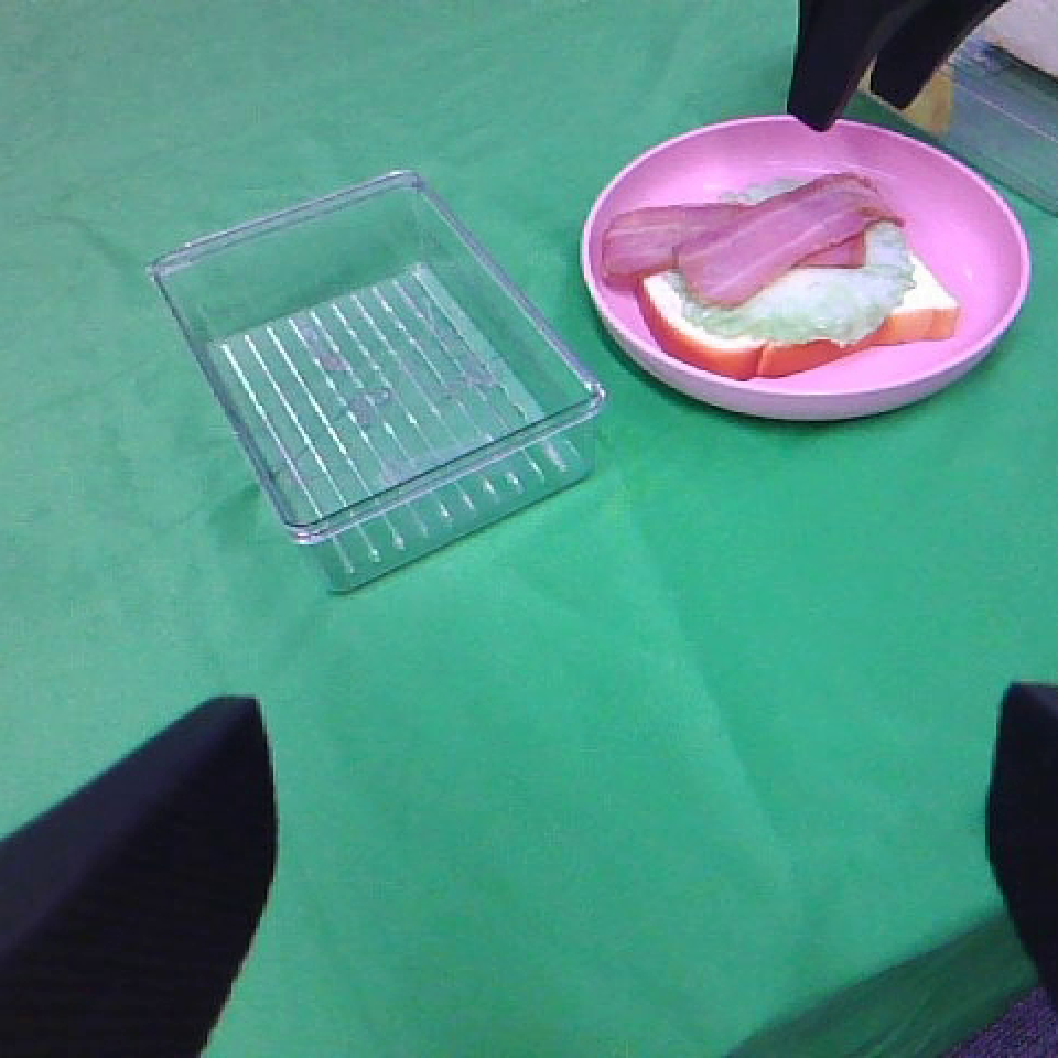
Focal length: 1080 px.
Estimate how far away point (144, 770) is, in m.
0.098
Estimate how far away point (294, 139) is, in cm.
64.6
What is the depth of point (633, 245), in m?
0.530
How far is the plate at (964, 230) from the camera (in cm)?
50.5
